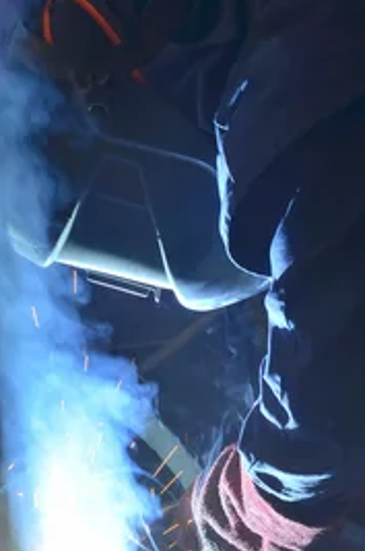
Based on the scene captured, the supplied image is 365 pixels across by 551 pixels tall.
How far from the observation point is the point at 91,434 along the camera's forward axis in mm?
2303

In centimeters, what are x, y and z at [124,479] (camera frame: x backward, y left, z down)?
(-213, 12, 42)

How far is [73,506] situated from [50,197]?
2.30 feet

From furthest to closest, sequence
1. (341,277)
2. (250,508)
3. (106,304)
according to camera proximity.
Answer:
1. (106,304)
2. (250,508)
3. (341,277)

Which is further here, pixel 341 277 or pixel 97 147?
pixel 97 147

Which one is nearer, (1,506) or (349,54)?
(349,54)

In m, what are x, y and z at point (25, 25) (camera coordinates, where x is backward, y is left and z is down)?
(-1.74, 0.25, -0.40)

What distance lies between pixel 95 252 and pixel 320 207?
1.68 ft

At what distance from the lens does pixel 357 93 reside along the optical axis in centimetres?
138

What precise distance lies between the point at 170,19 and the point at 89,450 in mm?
988

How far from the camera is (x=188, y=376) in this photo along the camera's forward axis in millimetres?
2613

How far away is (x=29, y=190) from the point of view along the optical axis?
70.5 inches

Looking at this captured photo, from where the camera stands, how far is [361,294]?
1399 mm

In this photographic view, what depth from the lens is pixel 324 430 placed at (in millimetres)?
1480

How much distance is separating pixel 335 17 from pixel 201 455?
114 cm

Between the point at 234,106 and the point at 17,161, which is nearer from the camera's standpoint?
the point at 234,106

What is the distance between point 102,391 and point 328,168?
122cm

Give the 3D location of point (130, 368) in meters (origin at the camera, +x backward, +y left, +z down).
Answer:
(-2.54, 0.13, 0.23)

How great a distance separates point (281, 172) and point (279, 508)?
536 millimetres

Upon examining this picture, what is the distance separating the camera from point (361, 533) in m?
2.09

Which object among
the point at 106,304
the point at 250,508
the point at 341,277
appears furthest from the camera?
the point at 106,304

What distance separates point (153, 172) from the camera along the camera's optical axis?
1.70 m

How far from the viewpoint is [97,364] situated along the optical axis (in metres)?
2.55
